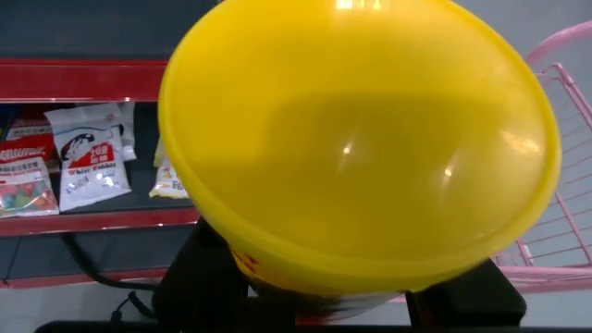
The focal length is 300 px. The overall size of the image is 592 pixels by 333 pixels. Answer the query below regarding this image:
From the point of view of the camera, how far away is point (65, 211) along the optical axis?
623mm

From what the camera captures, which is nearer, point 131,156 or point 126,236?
point 131,156

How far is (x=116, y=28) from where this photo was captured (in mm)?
294

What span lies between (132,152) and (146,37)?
441mm

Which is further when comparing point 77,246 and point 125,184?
point 77,246

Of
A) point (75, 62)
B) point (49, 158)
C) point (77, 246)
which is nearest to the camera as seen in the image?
point (75, 62)

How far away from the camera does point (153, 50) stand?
0.283 meters

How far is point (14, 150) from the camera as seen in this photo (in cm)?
62.6

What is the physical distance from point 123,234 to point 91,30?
869mm

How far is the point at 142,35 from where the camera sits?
0.958 ft

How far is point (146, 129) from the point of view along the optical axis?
72.0 centimetres

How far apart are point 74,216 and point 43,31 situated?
468mm

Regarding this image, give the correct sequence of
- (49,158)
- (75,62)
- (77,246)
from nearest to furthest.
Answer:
(75,62)
(49,158)
(77,246)

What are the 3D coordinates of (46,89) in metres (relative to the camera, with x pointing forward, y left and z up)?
(0.286, 0.237, 0.074)

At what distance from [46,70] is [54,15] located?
0.210 feet

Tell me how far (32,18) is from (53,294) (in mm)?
1029

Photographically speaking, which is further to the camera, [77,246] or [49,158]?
[77,246]

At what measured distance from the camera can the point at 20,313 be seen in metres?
0.947

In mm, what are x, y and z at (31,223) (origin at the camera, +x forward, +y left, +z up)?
(618, 540, -115)

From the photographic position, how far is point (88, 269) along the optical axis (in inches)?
36.56

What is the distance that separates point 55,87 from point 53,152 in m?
0.452

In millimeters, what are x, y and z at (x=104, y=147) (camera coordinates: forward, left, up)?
(644, 408, 41)

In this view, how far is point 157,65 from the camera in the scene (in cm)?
28.7
